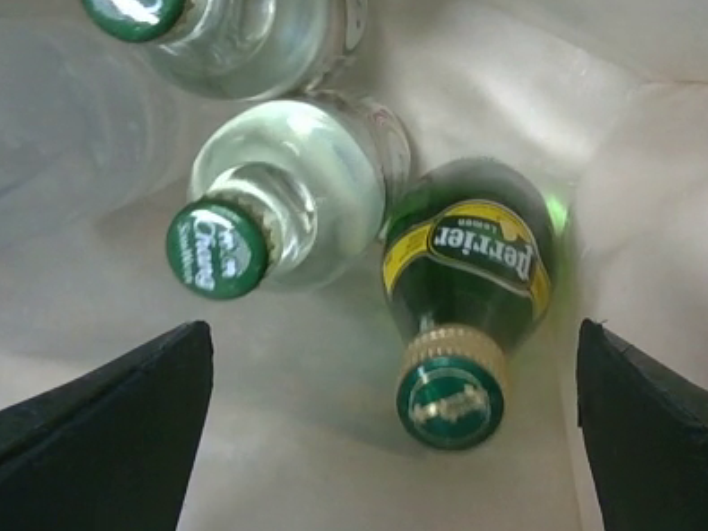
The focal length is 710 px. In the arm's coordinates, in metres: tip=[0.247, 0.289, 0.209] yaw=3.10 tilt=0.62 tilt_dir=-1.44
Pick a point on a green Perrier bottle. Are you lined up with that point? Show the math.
Green Perrier bottle: at (470, 237)
Where the gripper would land if it went straight down: (427, 252)
Gap right in the image ~ 0.013 m
Gap up in the image ~ 0.004 m
Image right, in the arm's axes = (cos(yaw), sin(yaw)) = (cos(3.10), sin(3.10)) = (-0.999, 0.042)
Image up, in the arm's axes = (-sin(yaw), cos(yaw)) = (-0.042, -0.999)
Move = gap right * image right + gap up * image up = 0.013 * (-0.999, 0.042) + 0.004 * (-0.042, -0.999) = (-0.013, -0.003) m
Goal = tip + move = (0.247, 0.289) + (-0.013, -0.003) = (0.234, 0.286) m
Distance to move = sqrt((-0.013)**2 + (-0.003)**2) = 0.013 m
Lined up (within 0.02 m)? 0.013 < 0.02, so yes
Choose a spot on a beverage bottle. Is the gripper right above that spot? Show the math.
Beverage bottle: at (244, 8)
Where the gripper would land if it went straight down: (427, 252)
Gap right in the image ~ -0.052 m
Gap up in the image ~ 0.071 m
Image right, in the arm's axes = (cos(yaw), sin(yaw)) = (cos(3.10), sin(3.10)) = (-0.999, 0.042)
Image up, in the arm's axes = (-sin(yaw), cos(yaw)) = (-0.042, -0.999)
Move = gap right * image right + gap up * image up = -0.052 * (-0.999, 0.042) + 0.071 * (-0.042, -0.999) = (0.049, -0.073) m
Goal = tip + move = (0.247, 0.289) + (0.049, -0.073) = (0.296, 0.216) m
Distance to move = sqrt(0.049**2 + (-0.073)**2) = 0.088 m
Lined up (within 0.02 m)? 0.088 >= 0.02, so no
